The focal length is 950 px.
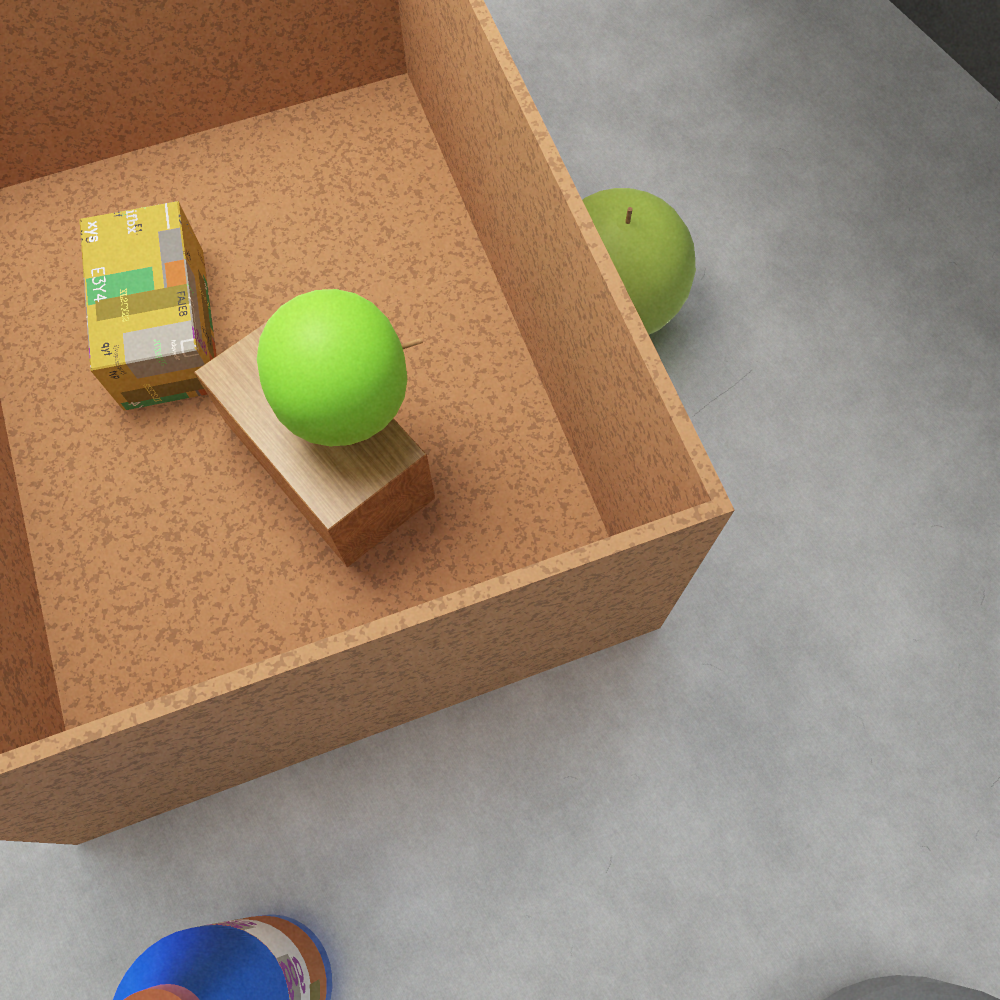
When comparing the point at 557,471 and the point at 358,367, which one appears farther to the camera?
the point at 557,471

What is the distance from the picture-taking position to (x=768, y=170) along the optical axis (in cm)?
58.8

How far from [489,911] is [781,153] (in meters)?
0.472

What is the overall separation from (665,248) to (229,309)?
0.826 ft

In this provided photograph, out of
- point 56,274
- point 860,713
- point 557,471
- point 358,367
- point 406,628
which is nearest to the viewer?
point 406,628

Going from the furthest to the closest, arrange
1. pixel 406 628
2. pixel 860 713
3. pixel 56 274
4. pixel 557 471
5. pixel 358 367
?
1. pixel 56 274
2. pixel 557 471
3. pixel 860 713
4. pixel 358 367
5. pixel 406 628

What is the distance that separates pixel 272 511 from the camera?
0.505 metres

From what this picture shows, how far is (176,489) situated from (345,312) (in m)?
0.169

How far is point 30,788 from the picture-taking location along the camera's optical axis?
32.4 centimetres

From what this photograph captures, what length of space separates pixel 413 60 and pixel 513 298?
6.89 inches

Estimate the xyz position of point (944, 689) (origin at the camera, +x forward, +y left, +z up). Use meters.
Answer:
(0.471, -0.221, -0.094)

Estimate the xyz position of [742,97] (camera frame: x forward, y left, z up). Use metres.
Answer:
(0.610, -0.156, 0.259)

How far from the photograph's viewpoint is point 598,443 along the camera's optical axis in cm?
45.3

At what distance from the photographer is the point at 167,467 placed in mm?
515

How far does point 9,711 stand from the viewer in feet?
1.351

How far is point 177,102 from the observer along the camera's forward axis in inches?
22.57

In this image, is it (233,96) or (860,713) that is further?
(233,96)

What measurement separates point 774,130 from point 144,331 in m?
0.402

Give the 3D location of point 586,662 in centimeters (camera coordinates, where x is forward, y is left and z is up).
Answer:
(47.7, -4.4, -8.2)

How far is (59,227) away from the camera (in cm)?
57.3

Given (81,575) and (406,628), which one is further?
(81,575)

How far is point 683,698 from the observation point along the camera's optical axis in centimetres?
47.0

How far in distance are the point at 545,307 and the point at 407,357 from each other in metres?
0.106
